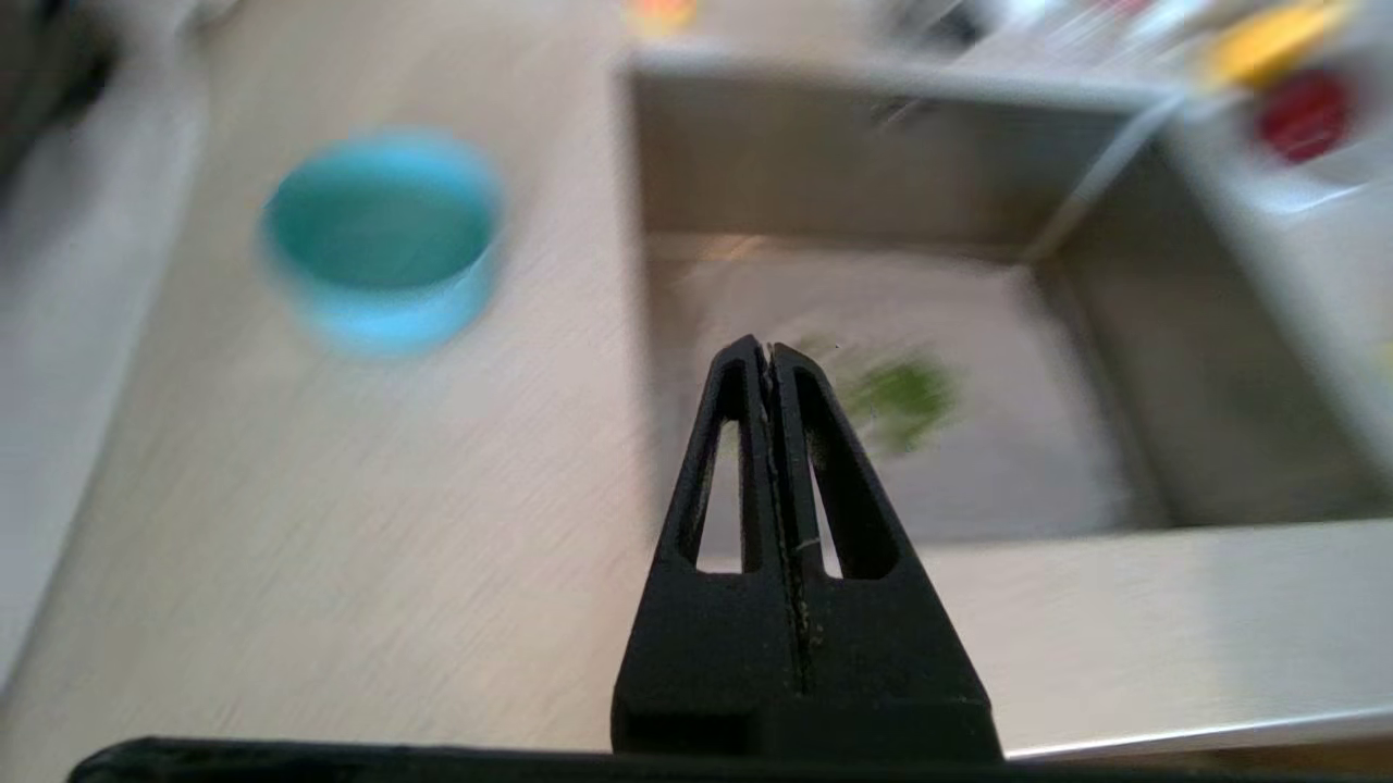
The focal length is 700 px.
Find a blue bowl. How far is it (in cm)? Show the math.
Location: (379, 221)
Opposite edges: (381, 135), (381, 351)
Size in pixels = 351 - 135 = 216 px
Physical size ≈ 11.6 cm
Depth = focal length · physical size / size in pixels = 700 · 11.6 / 216 = 37.6 cm
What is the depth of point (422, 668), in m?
0.302
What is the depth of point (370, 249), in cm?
39.2
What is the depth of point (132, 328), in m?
0.355
